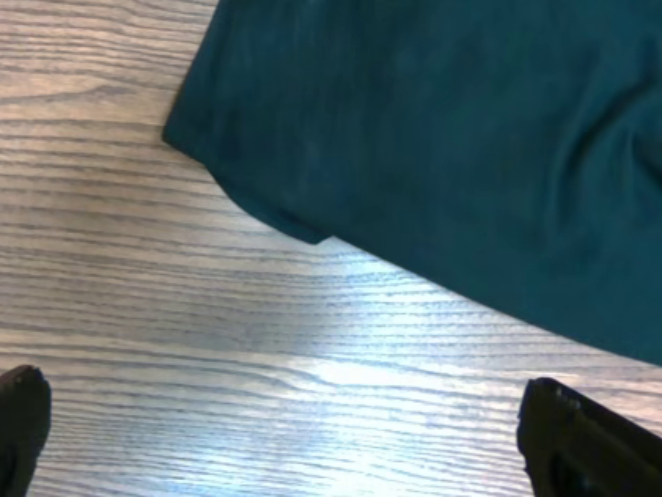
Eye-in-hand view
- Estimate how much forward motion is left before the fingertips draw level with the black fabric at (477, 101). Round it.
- About 18 cm, forward only.
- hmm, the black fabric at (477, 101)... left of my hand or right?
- Right, judging by the image.
